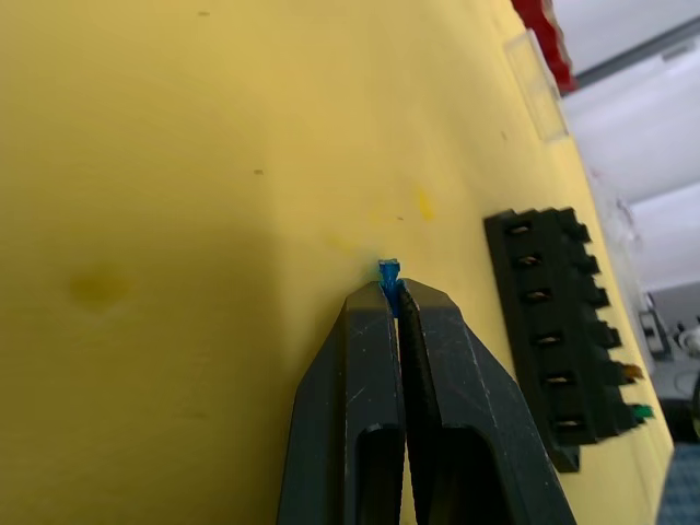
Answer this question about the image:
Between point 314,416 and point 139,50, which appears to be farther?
point 139,50

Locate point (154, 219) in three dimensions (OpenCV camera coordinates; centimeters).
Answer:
(-3.3, -0.7, 7.4)

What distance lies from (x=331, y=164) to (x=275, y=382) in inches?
2.43

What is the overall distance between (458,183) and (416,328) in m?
0.13

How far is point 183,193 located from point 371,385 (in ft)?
0.16

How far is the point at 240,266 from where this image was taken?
84 millimetres

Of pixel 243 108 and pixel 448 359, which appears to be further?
pixel 243 108

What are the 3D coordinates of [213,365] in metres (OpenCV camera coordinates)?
(-0.023, 0.018, 0.073)

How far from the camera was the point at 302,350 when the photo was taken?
0.289 feet

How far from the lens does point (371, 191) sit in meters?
0.13

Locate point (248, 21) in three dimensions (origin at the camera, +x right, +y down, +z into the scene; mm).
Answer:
(-26, -61, 111)

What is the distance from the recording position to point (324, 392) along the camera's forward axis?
0.216 feet

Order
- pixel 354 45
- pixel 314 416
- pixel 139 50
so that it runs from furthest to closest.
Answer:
pixel 354 45 > pixel 139 50 > pixel 314 416

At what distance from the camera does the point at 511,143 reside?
302 mm

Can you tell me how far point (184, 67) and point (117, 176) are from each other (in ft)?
0.11

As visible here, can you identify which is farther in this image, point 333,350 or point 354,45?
point 354,45

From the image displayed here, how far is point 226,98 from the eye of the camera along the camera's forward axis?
95 millimetres

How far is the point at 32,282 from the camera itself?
0.06 metres

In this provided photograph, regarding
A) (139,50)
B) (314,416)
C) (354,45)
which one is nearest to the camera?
(314,416)

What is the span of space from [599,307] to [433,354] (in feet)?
0.49

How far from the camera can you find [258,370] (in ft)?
0.26

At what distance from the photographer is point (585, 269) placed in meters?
0.18
